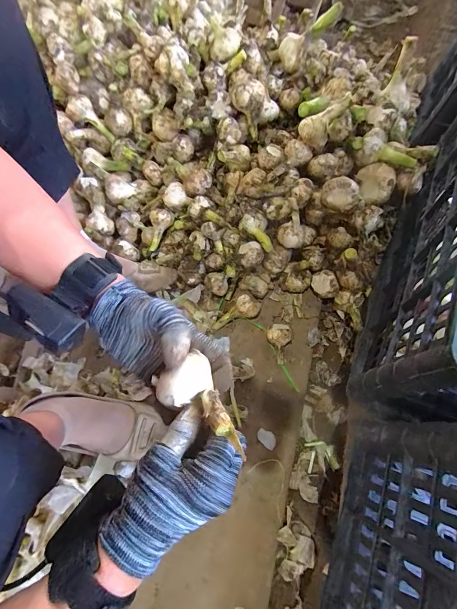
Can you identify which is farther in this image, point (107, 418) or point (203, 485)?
point (107, 418)

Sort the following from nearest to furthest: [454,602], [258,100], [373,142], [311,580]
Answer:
[454,602]
[311,580]
[373,142]
[258,100]

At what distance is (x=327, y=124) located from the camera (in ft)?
1.516

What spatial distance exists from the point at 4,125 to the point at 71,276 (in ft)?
0.699

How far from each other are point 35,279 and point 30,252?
24mm

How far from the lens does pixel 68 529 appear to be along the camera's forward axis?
249mm

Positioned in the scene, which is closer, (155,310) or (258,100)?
(155,310)

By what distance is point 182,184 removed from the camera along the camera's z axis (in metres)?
0.565

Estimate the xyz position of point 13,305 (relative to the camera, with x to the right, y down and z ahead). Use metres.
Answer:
(-0.187, 0.002, 0.261)

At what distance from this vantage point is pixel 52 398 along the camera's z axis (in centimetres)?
43.4

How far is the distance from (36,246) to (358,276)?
0.458 m

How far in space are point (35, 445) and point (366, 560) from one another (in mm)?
341

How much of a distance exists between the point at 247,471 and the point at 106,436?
8.69 inches

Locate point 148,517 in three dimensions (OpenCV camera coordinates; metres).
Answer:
(-0.057, 0.153, 0.207)

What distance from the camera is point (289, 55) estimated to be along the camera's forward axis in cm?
58.2

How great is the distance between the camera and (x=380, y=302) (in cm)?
45.1

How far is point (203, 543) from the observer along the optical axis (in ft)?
1.343

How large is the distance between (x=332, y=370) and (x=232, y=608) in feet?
1.207

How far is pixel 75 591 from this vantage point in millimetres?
193

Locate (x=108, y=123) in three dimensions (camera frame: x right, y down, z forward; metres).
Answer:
(-0.237, -0.358, 0.601)

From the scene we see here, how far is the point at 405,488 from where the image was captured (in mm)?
255

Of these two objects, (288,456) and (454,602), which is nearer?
(454,602)

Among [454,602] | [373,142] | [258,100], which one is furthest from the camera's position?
[258,100]
